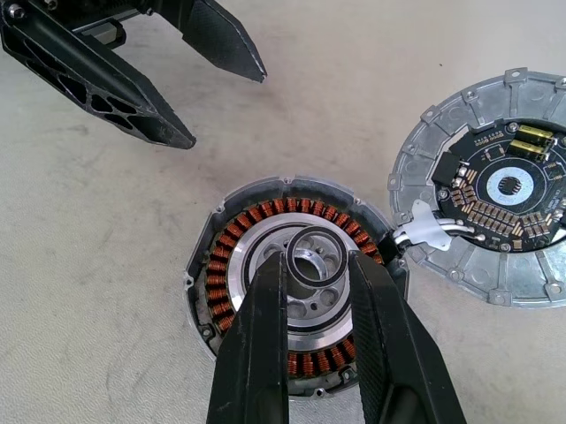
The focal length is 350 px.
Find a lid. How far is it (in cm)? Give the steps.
Location: (482, 159)
Edge pixels: (477, 84), (477, 295)
Apparent size = 295 − 84 = 211 px
Actual size ≈ 7.2 cm
Depth = focal length × actual size / apparent size = 350 × 7.2 / 211 = 11.9 cm
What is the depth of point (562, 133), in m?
0.11
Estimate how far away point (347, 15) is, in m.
0.28
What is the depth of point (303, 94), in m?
0.23
